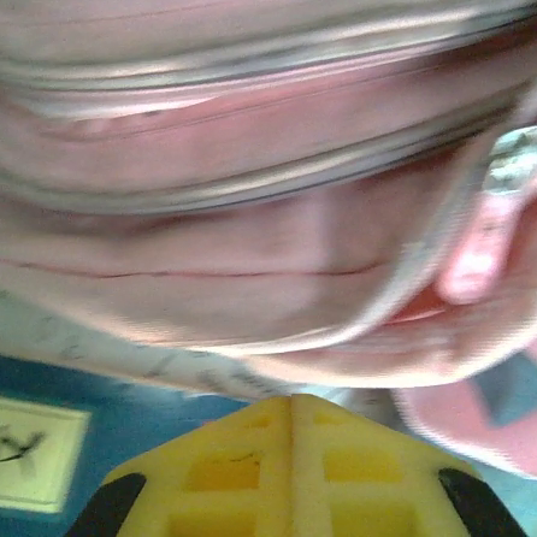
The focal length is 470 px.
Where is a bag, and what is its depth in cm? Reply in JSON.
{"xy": [342, 172], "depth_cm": 13.0}
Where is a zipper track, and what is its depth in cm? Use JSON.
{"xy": [379, 37], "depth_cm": 12.9}
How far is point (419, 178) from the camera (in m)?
0.132
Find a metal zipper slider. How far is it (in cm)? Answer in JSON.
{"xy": [473, 271], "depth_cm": 12.8}
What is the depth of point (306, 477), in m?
0.063
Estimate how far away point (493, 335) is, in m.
0.123
